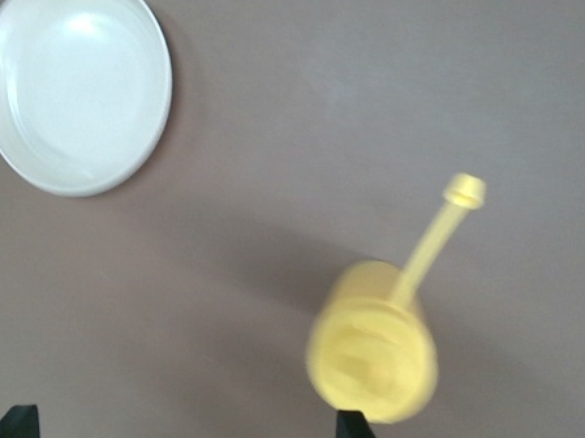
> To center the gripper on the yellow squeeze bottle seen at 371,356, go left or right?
right
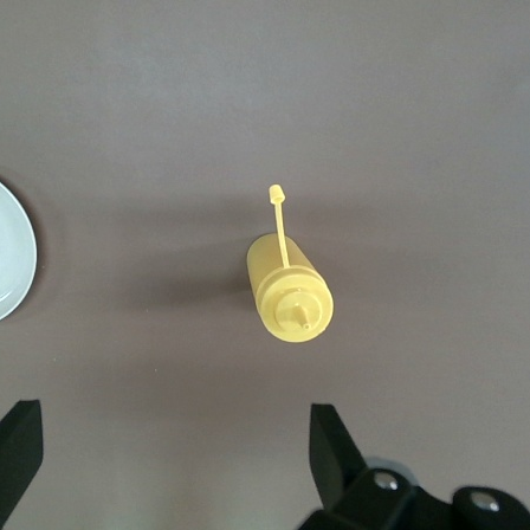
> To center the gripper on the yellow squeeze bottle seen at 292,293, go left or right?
right
